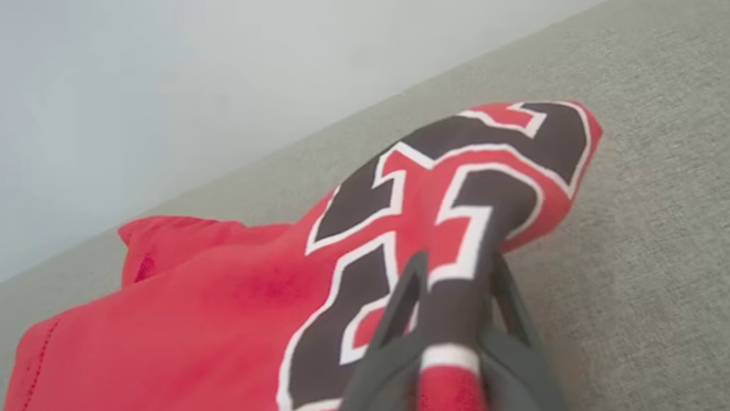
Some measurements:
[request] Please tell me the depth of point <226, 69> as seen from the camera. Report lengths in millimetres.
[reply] ~500 mm
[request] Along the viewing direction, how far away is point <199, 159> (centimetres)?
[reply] ~57 cm
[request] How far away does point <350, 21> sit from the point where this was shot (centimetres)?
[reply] ~46 cm
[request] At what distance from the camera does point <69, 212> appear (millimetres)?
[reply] ~625 mm
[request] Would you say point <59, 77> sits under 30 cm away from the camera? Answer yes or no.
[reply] no
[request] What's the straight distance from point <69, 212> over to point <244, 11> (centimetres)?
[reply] ~31 cm
